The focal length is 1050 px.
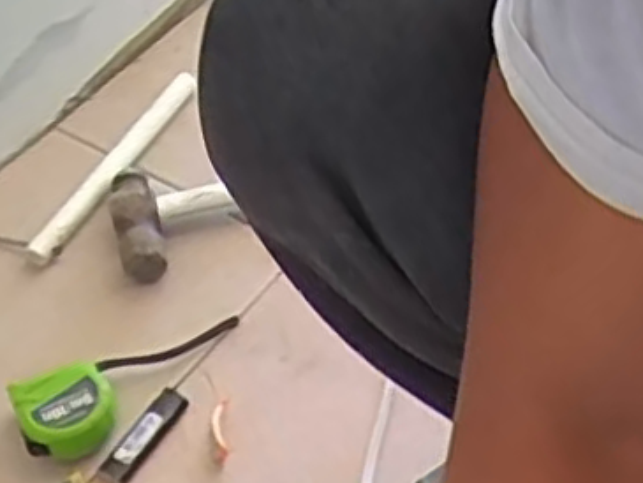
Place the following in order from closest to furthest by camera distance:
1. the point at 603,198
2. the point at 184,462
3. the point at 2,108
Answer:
the point at 603,198 < the point at 184,462 < the point at 2,108

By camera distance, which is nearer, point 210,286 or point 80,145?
point 210,286

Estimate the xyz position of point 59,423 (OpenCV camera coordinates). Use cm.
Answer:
(-17.7, 12.3, 70.1)

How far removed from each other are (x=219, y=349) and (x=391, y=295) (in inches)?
15.75

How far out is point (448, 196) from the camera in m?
0.359

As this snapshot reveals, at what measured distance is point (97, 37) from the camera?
0.953m

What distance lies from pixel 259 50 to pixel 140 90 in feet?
2.231

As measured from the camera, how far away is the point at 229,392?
747 millimetres

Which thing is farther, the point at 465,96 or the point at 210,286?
the point at 210,286

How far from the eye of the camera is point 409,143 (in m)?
0.349

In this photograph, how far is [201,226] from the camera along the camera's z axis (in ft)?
2.752

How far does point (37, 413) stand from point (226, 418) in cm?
12.9

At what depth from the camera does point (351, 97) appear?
0.342 m

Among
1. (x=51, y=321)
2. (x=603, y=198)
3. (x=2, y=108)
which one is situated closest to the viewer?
(x=603, y=198)

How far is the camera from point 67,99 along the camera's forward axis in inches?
37.26

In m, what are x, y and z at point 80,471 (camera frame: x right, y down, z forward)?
(-0.163, 0.155, 0.702)

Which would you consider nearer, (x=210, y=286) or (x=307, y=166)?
(x=307, y=166)

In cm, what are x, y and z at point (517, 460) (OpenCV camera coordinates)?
(5.9, 6.6, 31.5)

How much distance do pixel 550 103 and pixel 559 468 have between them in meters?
0.107

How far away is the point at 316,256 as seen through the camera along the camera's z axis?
0.400 m

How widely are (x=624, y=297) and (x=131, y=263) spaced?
1.809 feet

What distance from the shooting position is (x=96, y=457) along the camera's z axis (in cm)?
70.9

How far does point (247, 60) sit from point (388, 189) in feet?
0.211
